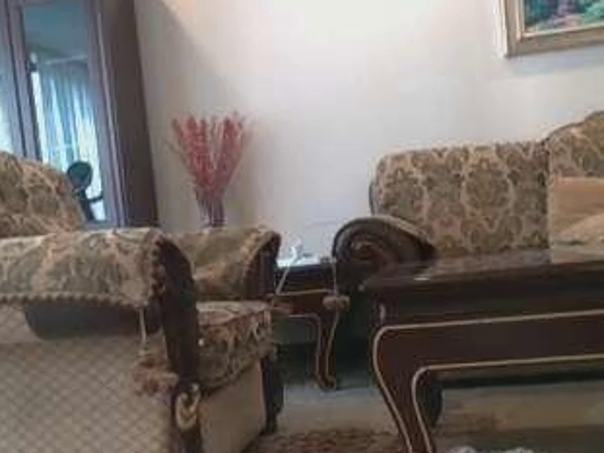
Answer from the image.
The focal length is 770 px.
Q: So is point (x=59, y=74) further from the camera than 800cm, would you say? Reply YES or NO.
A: NO
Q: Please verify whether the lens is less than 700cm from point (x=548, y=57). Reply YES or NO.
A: YES
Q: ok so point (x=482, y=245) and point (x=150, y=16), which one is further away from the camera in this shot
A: Point (x=150, y=16)
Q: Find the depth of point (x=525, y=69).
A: 368cm
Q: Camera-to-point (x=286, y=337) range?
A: 368cm
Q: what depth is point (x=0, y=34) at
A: 370cm
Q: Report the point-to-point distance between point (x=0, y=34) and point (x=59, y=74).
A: 34cm
